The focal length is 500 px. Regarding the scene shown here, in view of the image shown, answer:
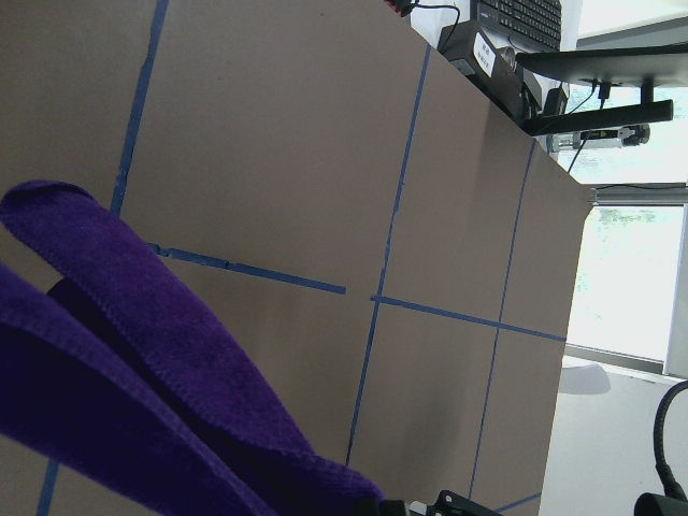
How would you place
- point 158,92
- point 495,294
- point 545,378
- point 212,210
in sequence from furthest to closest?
point 545,378
point 495,294
point 212,210
point 158,92

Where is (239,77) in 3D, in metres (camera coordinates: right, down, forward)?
(-0.112, -0.195, 0.532)

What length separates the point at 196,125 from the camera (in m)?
0.50

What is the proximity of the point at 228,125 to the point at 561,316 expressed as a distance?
1.05 meters

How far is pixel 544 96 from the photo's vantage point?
4.354 ft

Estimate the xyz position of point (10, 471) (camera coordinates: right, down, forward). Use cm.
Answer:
(-27.3, 17.2, 40.5)

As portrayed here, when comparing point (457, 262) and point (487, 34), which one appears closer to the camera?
point (457, 262)

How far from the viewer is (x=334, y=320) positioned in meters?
0.67

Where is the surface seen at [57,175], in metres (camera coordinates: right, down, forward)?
(-0.238, -0.071, 0.415)

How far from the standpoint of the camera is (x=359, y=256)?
69.7 centimetres

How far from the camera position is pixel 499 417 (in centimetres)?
106.4

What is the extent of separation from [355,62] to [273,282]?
309 millimetres

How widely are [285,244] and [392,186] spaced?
218 millimetres

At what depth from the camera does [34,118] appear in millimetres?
399

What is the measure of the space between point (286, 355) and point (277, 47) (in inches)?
14.17

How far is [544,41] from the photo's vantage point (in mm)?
1256

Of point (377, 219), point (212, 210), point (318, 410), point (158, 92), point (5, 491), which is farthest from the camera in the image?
point (377, 219)

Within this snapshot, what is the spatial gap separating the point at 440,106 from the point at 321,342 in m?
0.43

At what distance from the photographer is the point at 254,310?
0.57m

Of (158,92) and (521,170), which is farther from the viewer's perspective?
(521,170)

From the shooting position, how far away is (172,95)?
48.1cm

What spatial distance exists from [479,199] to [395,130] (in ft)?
0.90

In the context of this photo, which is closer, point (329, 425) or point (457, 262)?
point (329, 425)
